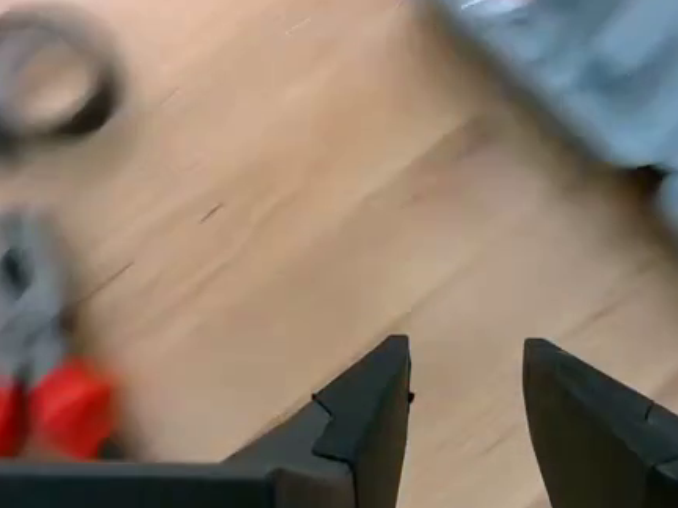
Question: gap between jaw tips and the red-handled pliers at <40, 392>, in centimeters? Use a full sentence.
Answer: The red-handled pliers at <40, 392> is located 13.6 centimeters from the end effector's fingertips.

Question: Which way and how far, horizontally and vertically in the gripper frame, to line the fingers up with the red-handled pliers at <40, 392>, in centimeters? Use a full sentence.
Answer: To center the red-handled pliers at <40, 392> on the tool axis, the gripper moves 12.7 centimeters to the left and 3.3 centimeters down.

